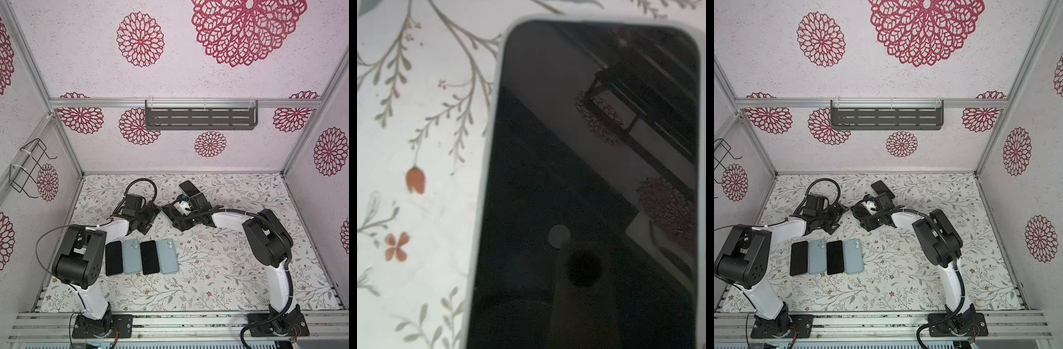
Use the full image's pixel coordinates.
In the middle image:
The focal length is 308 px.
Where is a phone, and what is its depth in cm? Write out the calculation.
Position in the image: (581, 182)
Opposite edges: (474, 254), (696, 266)
Apparent span = sqrt((696 - 474)^2 + (266 - 254)^2) = 222 px
Actual span: about 7.2 cm
Distance = focal length * actual span / apparent span = 308 * 7.2 / 222 = 10.0 cm
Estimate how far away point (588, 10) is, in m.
0.131
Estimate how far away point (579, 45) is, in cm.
11.1
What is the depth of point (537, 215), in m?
0.103
